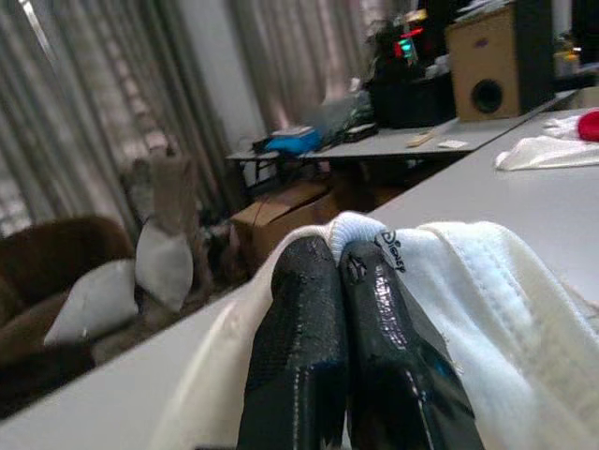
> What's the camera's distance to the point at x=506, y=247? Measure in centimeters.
11.8cm
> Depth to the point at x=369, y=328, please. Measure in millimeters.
64mm
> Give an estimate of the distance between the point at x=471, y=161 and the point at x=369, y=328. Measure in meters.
0.929m
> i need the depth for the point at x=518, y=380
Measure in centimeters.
10.2cm
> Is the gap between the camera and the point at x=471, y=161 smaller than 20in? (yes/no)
no
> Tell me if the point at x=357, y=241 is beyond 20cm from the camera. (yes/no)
no
